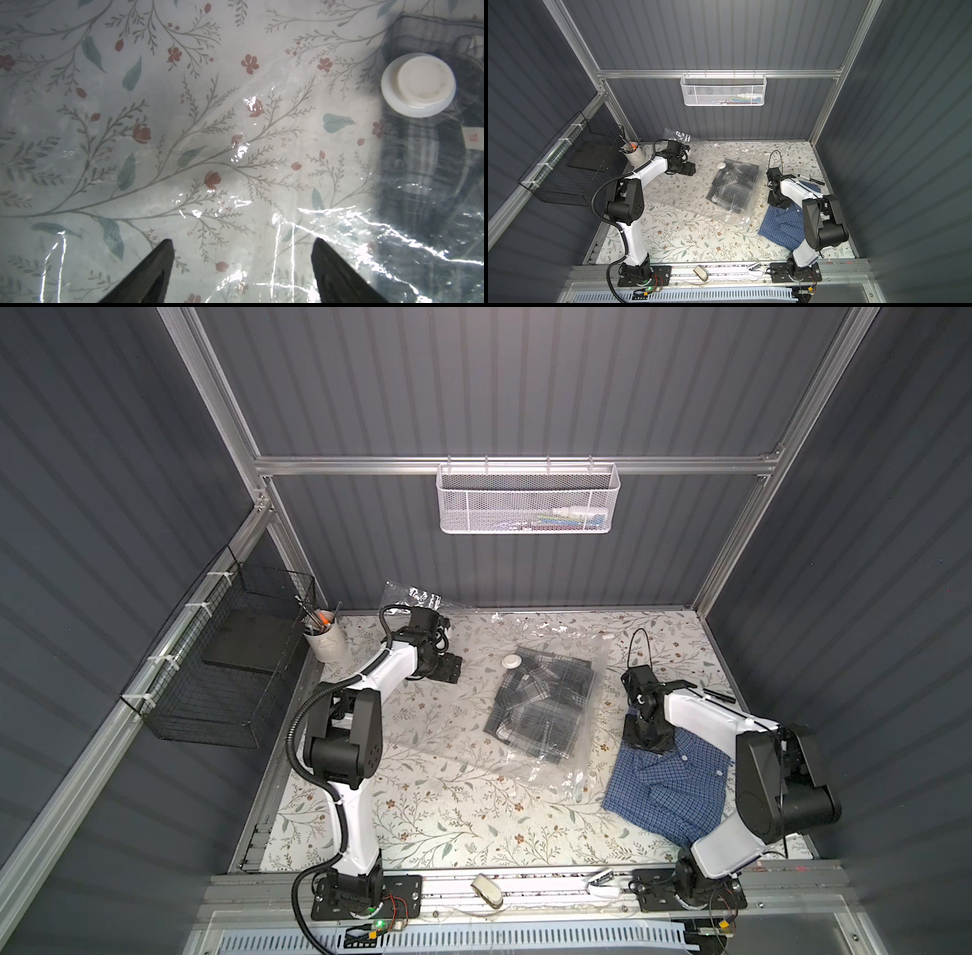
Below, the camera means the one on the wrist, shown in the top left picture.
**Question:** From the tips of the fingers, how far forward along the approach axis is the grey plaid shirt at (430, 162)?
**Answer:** Around 7.0 centimeters to go.

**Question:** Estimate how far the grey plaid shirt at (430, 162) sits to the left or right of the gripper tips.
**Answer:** Something like 17.1 centimeters right.

